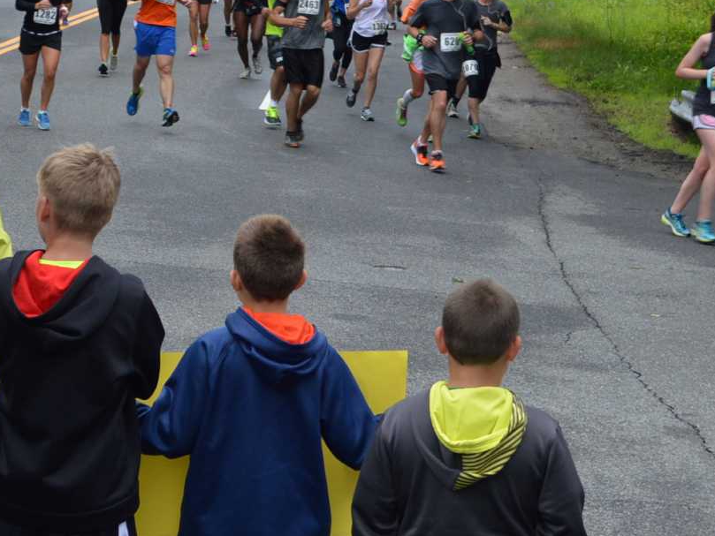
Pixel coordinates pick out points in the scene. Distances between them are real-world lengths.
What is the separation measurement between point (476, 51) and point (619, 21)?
54.4 feet

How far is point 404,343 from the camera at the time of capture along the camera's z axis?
881cm

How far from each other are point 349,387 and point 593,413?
12.9 ft

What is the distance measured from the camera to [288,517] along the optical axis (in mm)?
4038

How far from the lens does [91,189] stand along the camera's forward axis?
3895 mm

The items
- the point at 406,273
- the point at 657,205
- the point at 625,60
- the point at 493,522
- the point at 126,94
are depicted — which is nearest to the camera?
the point at 493,522

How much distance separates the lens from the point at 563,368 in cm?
859

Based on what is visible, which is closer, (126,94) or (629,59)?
(126,94)

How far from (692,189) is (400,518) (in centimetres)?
913

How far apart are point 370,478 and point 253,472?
1.29 ft

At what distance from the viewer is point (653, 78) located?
78.3 feet

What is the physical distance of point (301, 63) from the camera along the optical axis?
15269 mm

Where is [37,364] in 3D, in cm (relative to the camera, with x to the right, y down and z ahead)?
(-76, 23, 386)

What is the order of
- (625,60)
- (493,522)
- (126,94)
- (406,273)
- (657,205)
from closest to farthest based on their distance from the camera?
(493,522) → (406,273) → (657,205) → (126,94) → (625,60)

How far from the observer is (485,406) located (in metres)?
3.64

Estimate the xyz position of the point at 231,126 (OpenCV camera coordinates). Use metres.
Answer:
(-1.30, -1.47, 16.71)

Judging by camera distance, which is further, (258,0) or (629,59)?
(629,59)

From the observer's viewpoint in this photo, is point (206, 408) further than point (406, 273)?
No

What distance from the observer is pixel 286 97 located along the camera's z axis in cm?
1906

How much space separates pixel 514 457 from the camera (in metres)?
3.65

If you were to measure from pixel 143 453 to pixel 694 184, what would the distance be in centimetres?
901

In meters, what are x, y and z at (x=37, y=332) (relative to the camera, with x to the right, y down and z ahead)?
(-0.75, 0.15, 3.82)

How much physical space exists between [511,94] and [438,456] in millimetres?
18496
